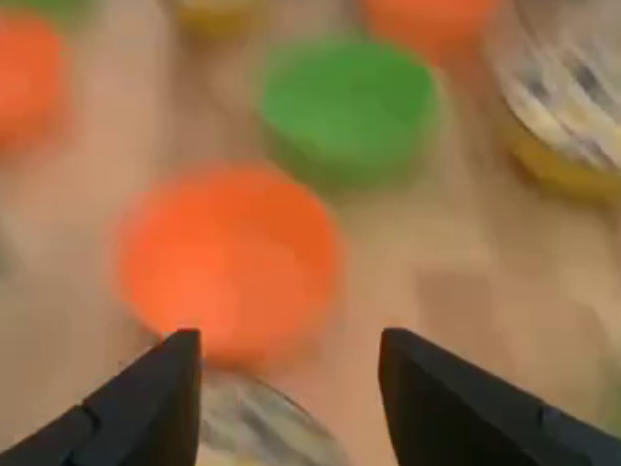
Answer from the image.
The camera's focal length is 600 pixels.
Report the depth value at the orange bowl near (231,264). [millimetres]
349 millimetres
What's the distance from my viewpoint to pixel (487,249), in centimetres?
37 centimetres
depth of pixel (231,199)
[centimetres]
35 centimetres
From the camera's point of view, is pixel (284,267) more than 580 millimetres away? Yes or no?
no
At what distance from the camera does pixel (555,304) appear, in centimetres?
35 centimetres
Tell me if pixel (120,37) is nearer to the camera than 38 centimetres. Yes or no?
no
